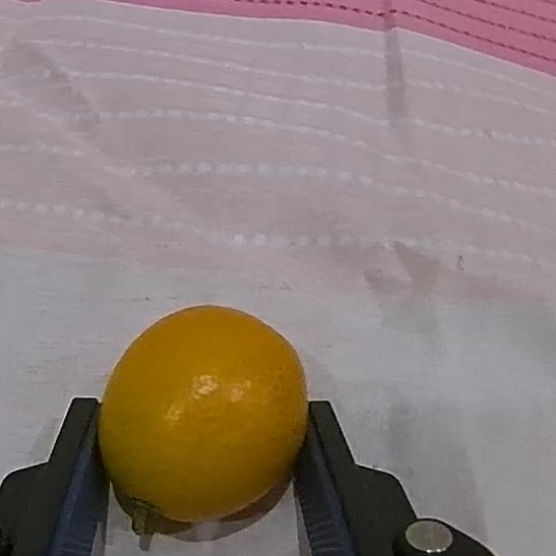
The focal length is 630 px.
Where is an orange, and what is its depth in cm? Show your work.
Pixel: (205, 392)
Edges: (156, 511), (253, 317)
Size in pixels = √((253 − 156)² + (511 − 317)²) = 217 px
Actual size ≈ 3.7 cm
Distance = focal length × actual size ÷ size in pixels = 630 × 3.7 ÷ 217 = 10.7 cm
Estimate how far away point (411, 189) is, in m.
0.172
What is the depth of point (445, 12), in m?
0.241
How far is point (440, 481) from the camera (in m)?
0.119
